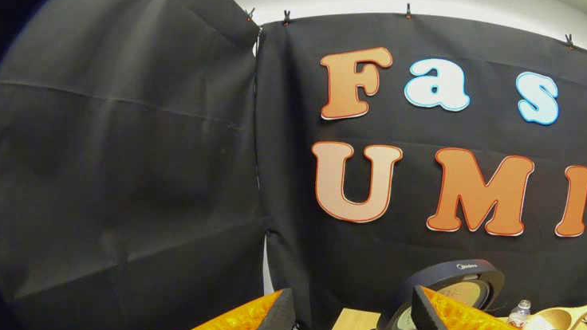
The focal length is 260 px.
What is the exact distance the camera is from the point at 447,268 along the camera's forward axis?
292 mm

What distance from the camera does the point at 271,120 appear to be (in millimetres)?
1045

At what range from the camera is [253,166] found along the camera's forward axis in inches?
40.19

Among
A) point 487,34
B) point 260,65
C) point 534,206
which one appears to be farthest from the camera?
point 260,65

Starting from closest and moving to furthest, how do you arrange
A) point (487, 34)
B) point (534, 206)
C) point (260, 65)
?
point (534, 206)
point (487, 34)
point (260, 65)

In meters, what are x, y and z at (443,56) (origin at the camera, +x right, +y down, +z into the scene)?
(0.534, -0.484, 0.763)

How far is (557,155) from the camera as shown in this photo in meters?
0.54

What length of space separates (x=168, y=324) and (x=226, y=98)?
837 mm

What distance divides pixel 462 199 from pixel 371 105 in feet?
1.62

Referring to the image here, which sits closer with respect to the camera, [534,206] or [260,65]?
[534,206]

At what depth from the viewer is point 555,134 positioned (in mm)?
541

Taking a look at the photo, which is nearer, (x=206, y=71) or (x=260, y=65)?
(x=206, y=71)

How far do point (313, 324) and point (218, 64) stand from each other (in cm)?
133.3

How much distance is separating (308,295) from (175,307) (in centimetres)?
66.4

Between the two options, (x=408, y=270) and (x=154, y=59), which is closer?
(x=154, y=59)

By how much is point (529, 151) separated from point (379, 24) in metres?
0.83

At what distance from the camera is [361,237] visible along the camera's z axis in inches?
33.50

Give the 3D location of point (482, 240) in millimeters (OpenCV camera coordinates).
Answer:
(617, 283, 642)

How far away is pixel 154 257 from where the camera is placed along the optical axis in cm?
52.7

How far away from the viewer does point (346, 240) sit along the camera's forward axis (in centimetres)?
88.0

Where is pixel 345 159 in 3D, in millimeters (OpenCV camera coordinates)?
(186, -25, 899)

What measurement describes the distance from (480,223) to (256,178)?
0.86 metres

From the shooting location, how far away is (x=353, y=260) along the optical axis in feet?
2.83
